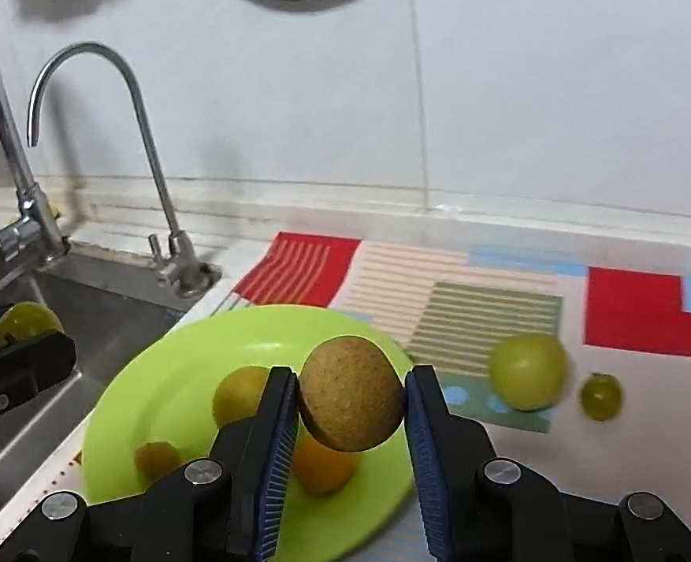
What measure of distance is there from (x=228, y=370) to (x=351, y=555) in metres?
0.168

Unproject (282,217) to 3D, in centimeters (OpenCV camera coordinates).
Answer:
(-6.4, -6.4, 49.1)

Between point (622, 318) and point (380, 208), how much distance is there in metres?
0.236

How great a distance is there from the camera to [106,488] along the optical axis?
24.9 cm

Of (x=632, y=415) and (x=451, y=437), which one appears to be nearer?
(x=451, y=437)

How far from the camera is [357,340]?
0.119m

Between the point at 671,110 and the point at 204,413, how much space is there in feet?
1.349

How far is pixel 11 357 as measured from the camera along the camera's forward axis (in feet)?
0.425

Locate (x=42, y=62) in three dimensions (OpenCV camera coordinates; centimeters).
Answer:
(-42.5, -29.5, 52.9)

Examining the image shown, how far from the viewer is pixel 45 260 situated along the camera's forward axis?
0.581 metres

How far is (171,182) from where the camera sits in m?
0.551

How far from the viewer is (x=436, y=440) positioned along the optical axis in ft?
0.285

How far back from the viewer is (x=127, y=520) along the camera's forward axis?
0.067m

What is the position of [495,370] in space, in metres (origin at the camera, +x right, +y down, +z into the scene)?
(0.090, 0.055, 0.281)

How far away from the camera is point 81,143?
0.583 m

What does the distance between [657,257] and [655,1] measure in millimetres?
208

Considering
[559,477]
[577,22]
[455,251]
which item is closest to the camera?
[559,477]

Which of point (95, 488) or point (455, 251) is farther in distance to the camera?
point (455, 251)

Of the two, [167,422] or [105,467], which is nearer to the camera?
[105,467]

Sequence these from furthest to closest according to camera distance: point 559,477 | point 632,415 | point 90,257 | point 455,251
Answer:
point 90,257 > point 455,251 > point 632,415 > point 559,477

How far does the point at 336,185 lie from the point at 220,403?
26.3 cm

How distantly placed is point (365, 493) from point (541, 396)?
11.8 cm

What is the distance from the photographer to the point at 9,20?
0.508 meters
